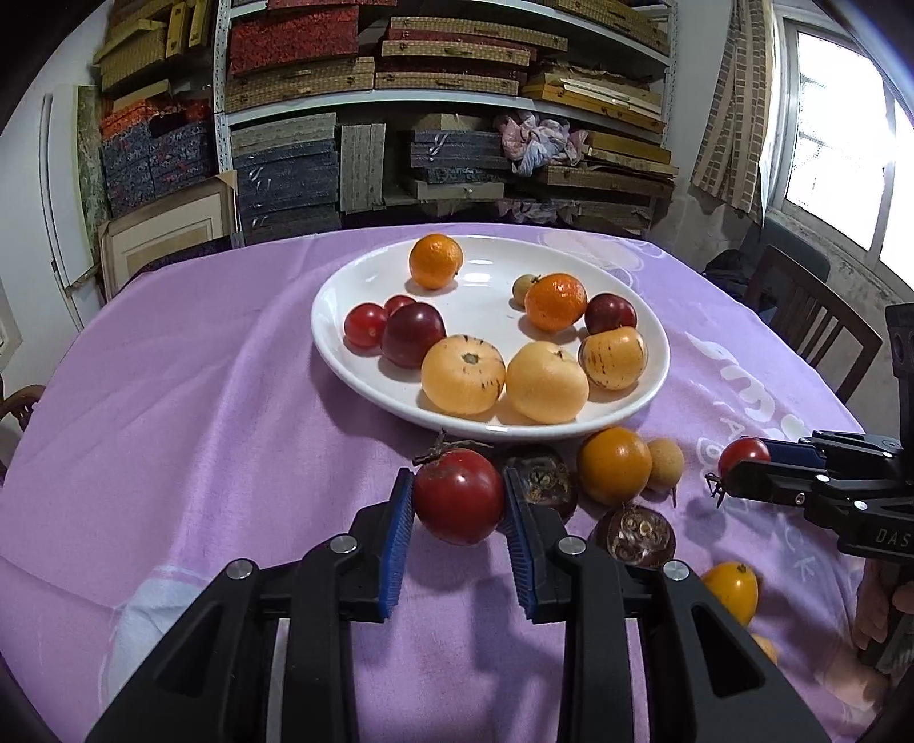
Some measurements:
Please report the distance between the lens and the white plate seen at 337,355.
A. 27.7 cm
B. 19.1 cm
B.
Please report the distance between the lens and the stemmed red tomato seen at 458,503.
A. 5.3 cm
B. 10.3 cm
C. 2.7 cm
B.
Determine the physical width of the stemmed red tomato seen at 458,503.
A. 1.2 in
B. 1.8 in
A.
